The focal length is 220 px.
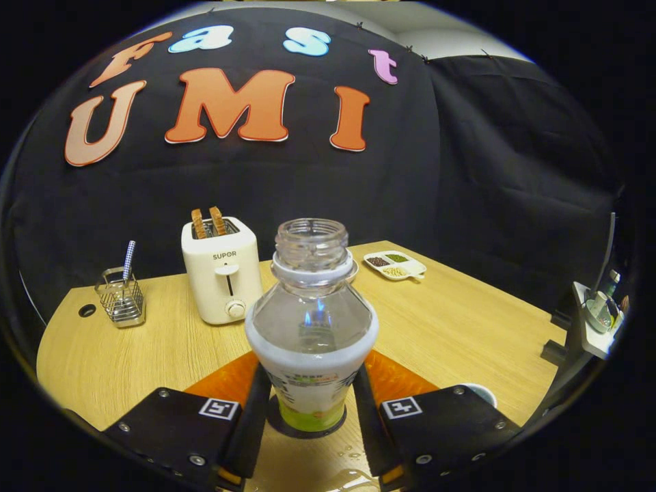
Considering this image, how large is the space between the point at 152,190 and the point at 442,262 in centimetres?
125.7

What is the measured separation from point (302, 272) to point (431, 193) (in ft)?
3.62

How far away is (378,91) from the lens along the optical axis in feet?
2.15

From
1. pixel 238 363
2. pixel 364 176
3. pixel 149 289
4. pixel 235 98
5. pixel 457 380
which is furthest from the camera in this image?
pixel 364 176

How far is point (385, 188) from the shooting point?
81.7 cm

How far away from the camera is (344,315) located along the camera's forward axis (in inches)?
3.40

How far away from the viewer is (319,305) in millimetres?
84

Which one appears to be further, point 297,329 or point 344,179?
point 344,179

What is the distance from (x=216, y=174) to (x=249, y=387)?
537mm

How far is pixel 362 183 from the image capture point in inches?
29.44

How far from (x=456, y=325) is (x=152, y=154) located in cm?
77.7

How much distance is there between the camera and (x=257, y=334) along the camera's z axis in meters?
0.08

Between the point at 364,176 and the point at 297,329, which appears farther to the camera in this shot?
the point at 364,176

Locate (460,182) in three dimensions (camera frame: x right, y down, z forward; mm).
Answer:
(652, -363, 923)

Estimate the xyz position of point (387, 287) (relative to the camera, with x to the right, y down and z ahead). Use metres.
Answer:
(0.139, 0.109, 0.503)

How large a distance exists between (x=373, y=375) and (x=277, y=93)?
70.0 centimetres

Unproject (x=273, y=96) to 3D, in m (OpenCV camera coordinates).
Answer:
(-0.139, -0.476, 0.473)

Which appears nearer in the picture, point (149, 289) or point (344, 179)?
point (149, 289)

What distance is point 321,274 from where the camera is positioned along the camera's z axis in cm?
7.9

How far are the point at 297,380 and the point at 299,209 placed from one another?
0.60 m

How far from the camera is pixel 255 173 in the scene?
53.3 centimetres

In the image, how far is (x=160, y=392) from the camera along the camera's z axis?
54 mm

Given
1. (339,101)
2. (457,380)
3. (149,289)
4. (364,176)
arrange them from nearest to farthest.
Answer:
(457,380), (149,289), (339,101), (364,176)
